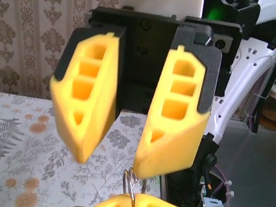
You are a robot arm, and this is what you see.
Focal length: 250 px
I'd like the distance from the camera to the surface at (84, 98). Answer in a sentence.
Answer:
The depth at the surface at (84, 98) is 12.1 cm.
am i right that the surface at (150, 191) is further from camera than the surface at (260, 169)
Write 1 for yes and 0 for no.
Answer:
0
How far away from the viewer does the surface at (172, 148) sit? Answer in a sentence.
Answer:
The range from the camera to the surface at (172, 148) is 10.6 cm.
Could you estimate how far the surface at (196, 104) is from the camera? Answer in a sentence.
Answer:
Measured from the camera, the surface at (196, 104) is 11.1 cm away.
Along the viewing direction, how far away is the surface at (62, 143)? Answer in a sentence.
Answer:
The surface at (62, 143) sits 59.3 cm from the camera.
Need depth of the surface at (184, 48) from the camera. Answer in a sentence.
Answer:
Along the camera's viewing axis, the surface at (184, 48) is 12.8 cm out.
